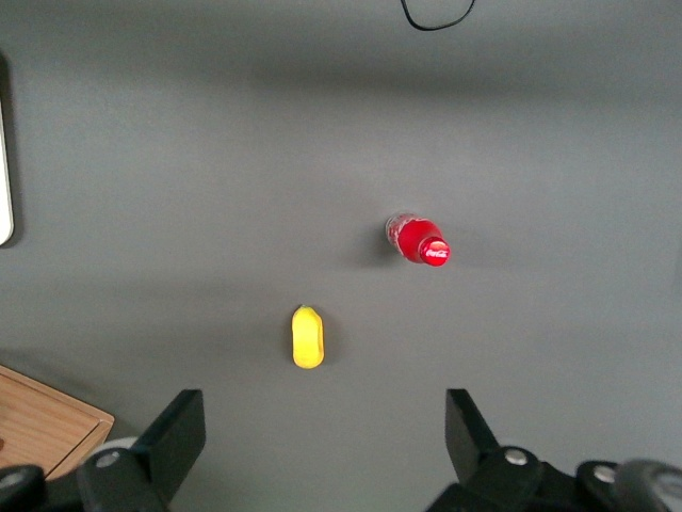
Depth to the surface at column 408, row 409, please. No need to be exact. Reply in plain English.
The camera is 65 centimetres from the surface at column 408, row 409.
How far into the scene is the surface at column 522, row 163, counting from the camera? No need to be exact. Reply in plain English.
Its depth is about 59 centimetres.
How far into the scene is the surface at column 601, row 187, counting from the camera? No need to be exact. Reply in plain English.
I'd estimate 60 centimetres.
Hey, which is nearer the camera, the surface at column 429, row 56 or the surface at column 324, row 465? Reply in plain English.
The surface at column 429, row 56 is nearer.
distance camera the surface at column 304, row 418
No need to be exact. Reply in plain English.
Its depth is about 65 centimetres.
